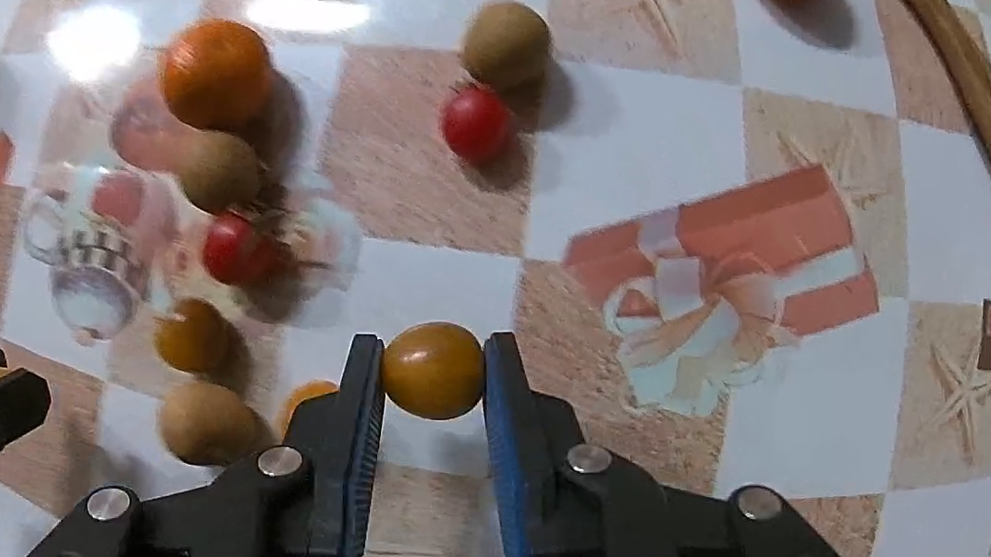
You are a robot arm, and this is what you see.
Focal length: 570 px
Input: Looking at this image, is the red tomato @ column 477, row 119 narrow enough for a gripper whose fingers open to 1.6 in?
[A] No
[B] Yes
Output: [B]
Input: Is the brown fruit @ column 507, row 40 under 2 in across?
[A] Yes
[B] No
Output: [A]
